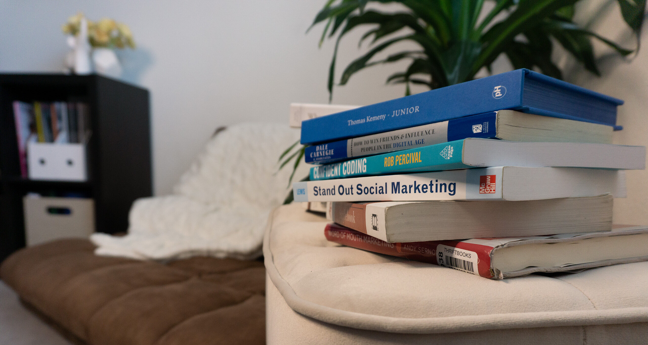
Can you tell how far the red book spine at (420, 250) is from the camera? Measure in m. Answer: 0.356 m
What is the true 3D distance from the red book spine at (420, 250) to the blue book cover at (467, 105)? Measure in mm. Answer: 127 mm
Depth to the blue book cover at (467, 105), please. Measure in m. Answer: 0.329 m
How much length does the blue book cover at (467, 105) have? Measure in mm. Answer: 273 mm
